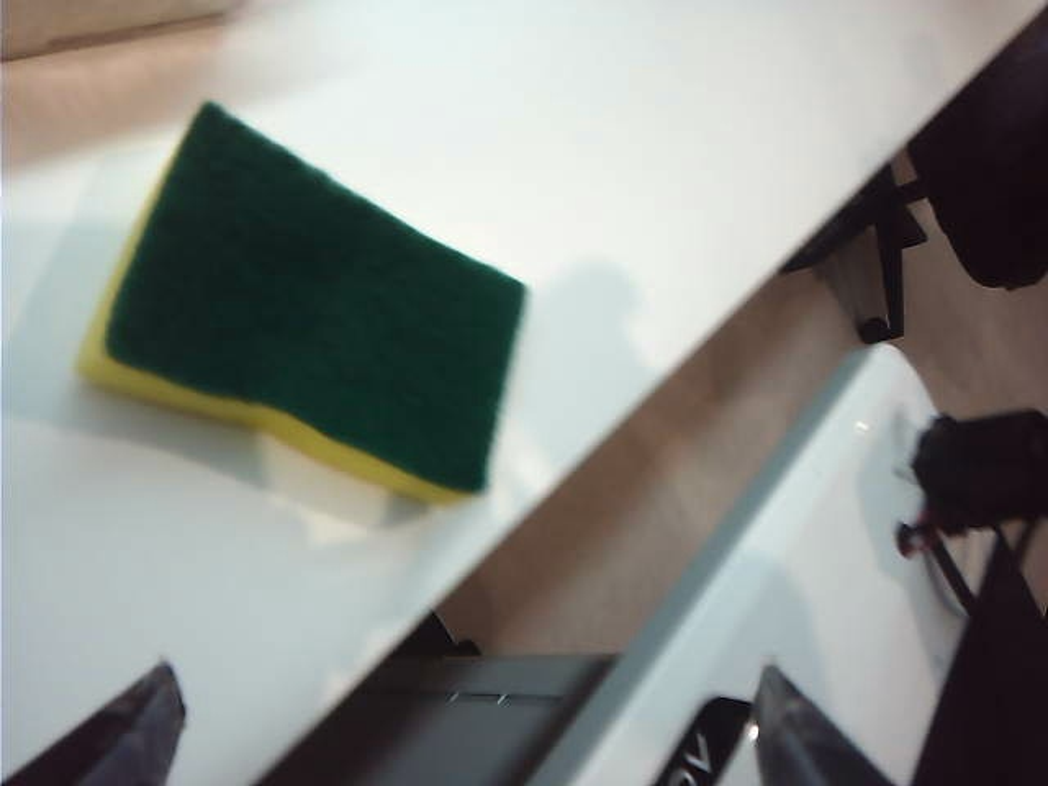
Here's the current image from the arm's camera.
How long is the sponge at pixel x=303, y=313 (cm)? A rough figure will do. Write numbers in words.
ten centimetres
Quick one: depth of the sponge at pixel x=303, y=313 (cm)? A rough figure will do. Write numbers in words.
eighteen centimetres
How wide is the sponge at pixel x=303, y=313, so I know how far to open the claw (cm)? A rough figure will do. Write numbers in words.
seven centimetres
